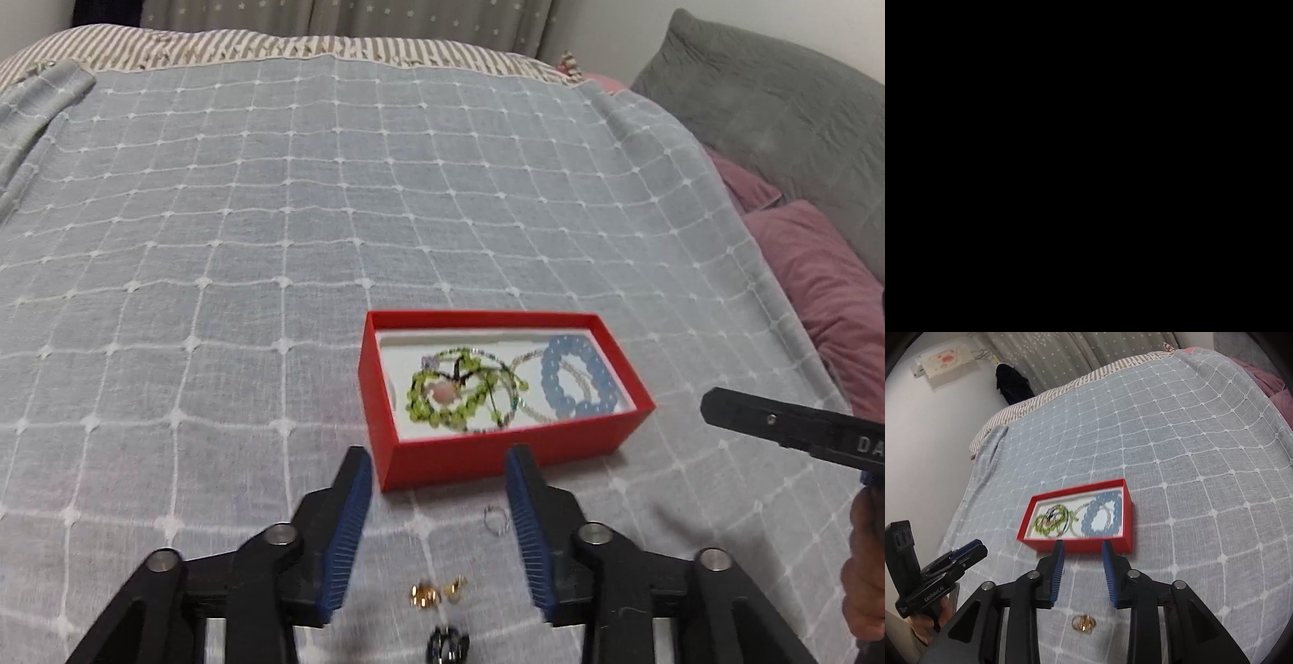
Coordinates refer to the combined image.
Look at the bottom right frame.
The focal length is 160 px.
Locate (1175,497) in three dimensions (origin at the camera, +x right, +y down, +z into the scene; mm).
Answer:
(146, -11, 221)

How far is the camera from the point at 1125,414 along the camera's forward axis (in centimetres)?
43.9

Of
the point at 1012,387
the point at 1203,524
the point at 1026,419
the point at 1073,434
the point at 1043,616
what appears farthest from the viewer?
the point at 1012,387

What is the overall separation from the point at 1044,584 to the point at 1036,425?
81.3 cm

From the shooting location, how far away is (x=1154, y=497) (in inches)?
9.44

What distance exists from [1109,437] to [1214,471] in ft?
0.993

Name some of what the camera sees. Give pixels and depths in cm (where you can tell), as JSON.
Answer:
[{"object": "white wall", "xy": [923, 446]}, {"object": "red box", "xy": [1038, 545], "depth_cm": 24.2}]

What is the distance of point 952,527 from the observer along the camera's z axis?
597 mm

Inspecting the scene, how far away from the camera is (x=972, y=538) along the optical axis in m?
0.449

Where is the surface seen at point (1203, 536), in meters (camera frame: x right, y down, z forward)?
(0.162, 0.044, 0.164)

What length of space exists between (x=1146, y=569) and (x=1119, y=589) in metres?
0.136

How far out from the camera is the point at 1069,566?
23.5 cm

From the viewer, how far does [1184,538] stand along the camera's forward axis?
0.178m

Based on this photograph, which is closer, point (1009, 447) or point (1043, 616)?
point (1043, 616)

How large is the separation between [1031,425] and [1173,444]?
72.1 centimetres

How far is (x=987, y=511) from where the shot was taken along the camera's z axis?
0.503 metres

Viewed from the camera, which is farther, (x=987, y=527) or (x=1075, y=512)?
(x=987, y=527)

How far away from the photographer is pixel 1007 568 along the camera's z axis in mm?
288
